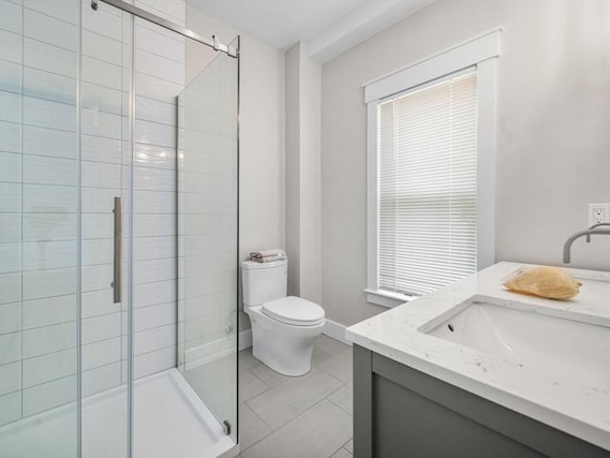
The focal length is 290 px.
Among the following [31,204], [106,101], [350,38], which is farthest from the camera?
[350,38]

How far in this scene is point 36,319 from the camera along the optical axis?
1.15m

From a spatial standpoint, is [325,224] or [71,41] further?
[325,224]

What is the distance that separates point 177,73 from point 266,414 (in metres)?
2.19

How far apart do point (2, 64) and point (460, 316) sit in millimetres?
1996

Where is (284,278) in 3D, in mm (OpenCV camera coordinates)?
(-169, 401, 2328)

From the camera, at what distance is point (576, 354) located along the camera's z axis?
2.57 feet

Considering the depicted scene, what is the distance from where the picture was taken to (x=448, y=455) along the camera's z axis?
1.80ft

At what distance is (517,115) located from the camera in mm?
1605

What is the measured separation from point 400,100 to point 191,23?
63.5 inches

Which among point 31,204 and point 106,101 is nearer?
point 31,204

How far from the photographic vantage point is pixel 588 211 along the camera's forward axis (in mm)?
1407

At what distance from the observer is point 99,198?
1.40 m

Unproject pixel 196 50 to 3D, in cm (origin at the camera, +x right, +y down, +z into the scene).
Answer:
(-70, -115, 184)

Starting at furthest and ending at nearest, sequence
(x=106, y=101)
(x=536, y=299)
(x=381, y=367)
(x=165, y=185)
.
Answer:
(x=165, y=185)
(x=106, y=101)
(x=536, y=299)
(x=381, y=367)

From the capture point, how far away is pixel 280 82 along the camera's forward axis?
2593 millimetres

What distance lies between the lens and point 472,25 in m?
1.75

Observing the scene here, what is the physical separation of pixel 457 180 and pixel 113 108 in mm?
2011

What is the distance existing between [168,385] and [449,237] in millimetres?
2030

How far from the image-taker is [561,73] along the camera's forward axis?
1469 millimetres

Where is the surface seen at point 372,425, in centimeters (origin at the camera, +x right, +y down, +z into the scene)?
(15, 44, 65)

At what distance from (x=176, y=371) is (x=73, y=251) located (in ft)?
3.74

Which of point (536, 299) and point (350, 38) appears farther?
point (350, 38)
